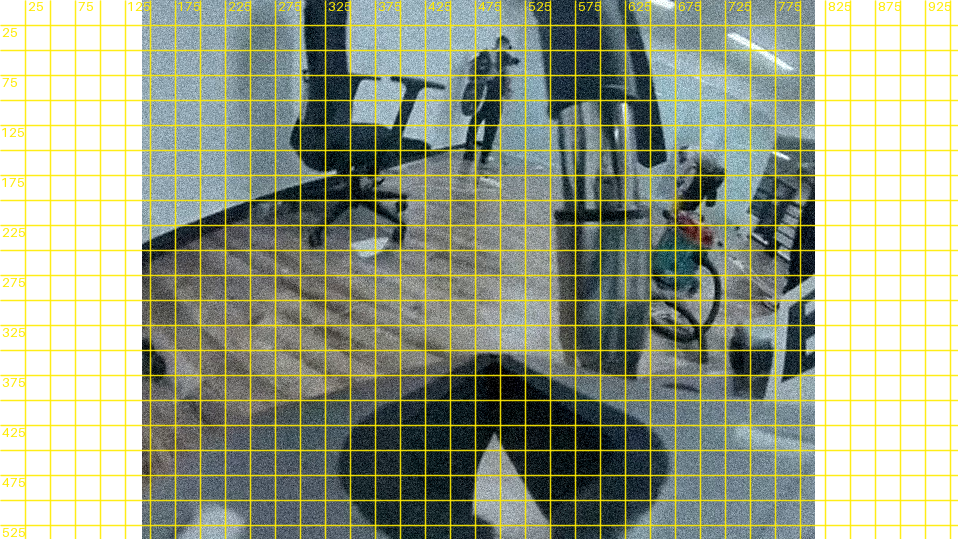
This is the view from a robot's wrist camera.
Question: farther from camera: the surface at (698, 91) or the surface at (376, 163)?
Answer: the surface at (698, 91)

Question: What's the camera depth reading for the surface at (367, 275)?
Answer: 101.9 centimetres

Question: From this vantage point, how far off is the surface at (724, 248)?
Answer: 260.3 centimetres

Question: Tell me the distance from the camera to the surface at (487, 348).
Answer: 86.0 centimetres

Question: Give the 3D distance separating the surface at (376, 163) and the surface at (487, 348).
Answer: 85.1 centimetres

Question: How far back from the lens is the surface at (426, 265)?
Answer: 116.6 centimetres

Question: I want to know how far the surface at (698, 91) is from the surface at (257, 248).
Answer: 608.4 centimetres

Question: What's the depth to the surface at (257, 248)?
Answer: 95.7 centimetres

